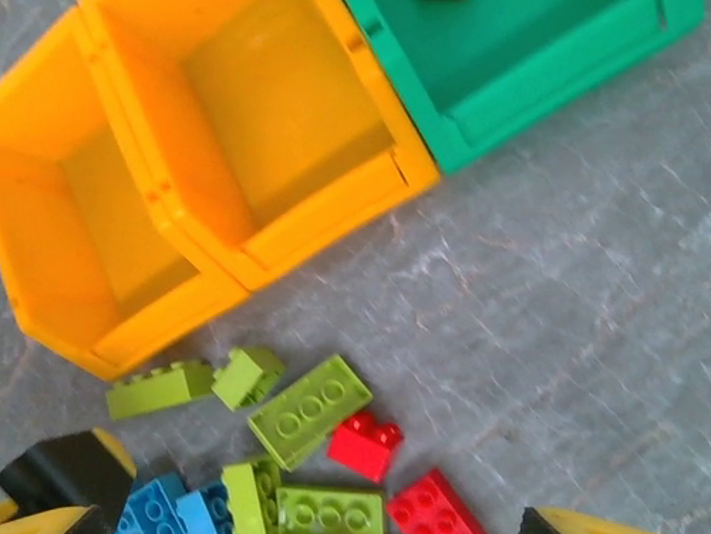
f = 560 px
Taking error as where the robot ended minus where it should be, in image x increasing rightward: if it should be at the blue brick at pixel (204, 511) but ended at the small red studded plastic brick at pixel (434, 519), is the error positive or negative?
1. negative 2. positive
2.
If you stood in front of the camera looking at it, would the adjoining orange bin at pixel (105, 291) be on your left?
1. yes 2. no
2.
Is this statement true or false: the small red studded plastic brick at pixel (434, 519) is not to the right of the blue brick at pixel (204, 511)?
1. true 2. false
2.
